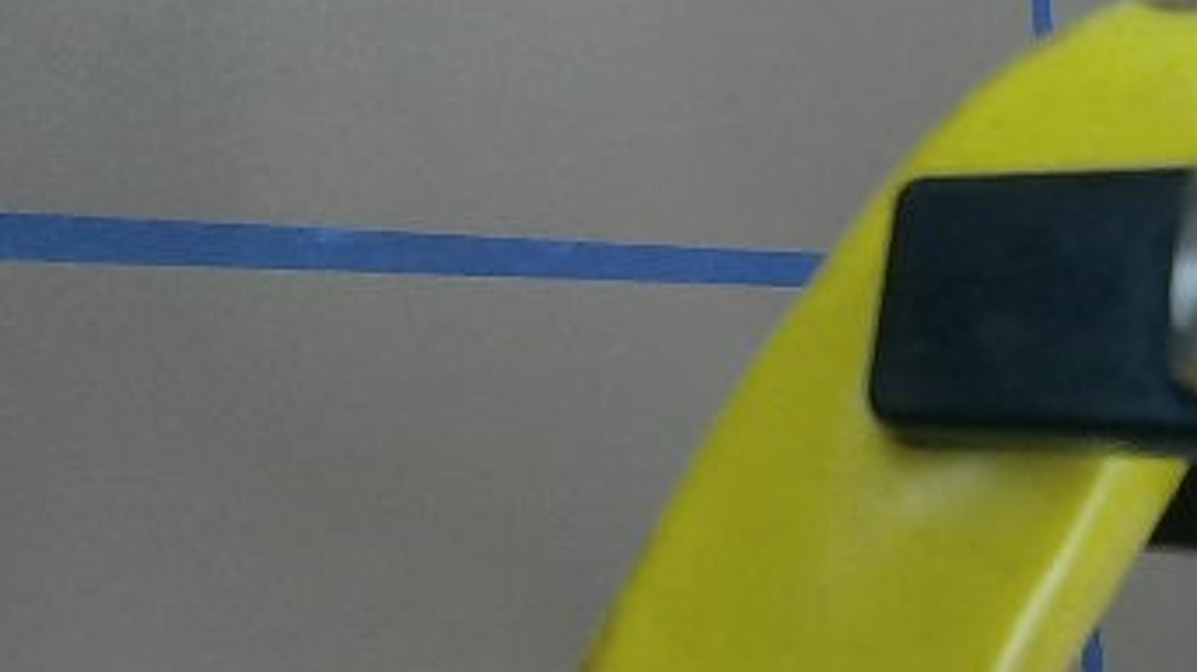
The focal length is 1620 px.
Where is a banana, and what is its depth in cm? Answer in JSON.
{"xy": [852, 621], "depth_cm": 13.1}
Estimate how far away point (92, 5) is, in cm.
35.0
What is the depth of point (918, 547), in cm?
13.1
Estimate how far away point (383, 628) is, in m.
0.38
